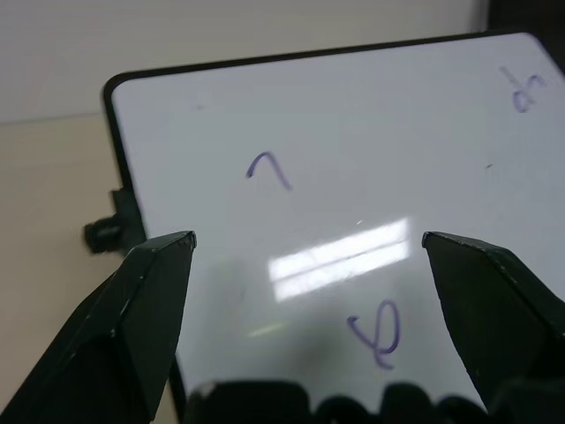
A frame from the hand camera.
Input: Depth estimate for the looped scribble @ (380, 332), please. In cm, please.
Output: 14.3
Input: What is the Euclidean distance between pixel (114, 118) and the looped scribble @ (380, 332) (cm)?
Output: 15.1
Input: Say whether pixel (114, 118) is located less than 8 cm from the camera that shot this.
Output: no
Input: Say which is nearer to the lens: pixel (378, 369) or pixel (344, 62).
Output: pixel (378, 369)
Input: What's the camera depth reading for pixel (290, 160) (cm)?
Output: 16.8
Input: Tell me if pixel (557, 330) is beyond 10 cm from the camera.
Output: no
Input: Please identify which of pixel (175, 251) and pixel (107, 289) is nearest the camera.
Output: pixel (107, 289)
